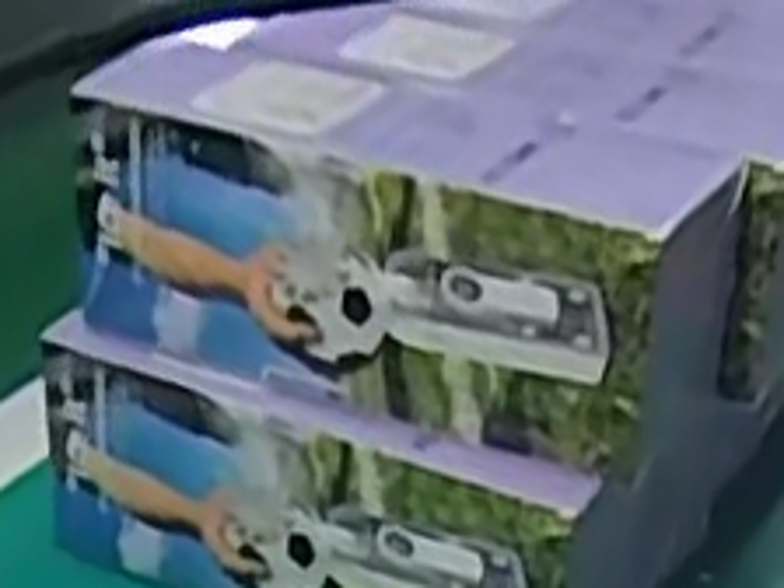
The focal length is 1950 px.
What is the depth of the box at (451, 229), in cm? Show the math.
Endpoints: (79, 167), (725, 331)
Actual size ≈ 20.7 cm
Size in the image = √((725 - 79)² + (331 - 167)²) = 666 px
Distance = focal length · actual size / size in the image = 1950 · 20.7 / 666 = 60.6 cm
